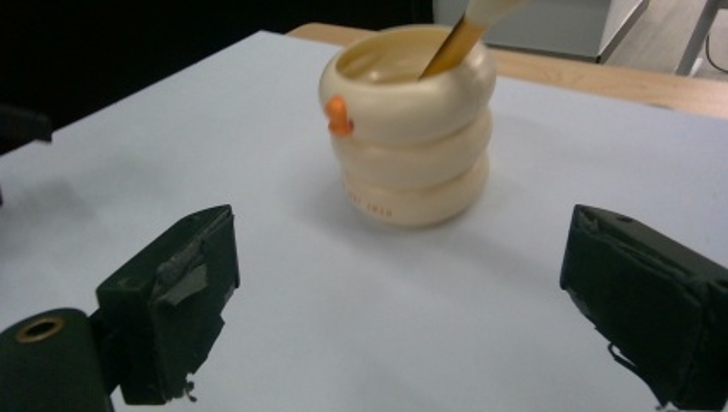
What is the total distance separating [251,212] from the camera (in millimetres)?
291

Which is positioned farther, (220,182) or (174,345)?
(220,182)

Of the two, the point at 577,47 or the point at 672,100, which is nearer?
the point at 672,100

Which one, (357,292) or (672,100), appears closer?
(357,292)

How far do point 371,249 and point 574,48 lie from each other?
5.497 ft

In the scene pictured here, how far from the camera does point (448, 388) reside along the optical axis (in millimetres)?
175

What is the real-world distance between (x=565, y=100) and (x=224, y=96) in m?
0.369

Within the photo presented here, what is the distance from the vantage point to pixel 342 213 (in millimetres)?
271

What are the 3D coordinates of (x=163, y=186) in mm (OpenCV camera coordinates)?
(-180, -17, 335)

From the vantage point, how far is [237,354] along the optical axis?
0.207 meters

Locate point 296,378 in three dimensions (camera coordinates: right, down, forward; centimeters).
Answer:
(-3.5, 8.9, 19.2)

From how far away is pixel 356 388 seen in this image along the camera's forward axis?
18.3 cm

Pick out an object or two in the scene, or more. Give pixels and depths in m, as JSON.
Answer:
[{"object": "wooden spoon", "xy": [459, 33], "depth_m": 0.172}, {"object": "cream ribbed cup", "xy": [409, 138], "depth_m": 0.193}]

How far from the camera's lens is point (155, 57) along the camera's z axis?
1023 millimetres

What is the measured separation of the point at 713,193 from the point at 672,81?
0.181 meters

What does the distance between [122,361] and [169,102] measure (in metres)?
0.476

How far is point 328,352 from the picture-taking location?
19.9cm

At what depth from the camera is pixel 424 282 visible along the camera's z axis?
219 mm
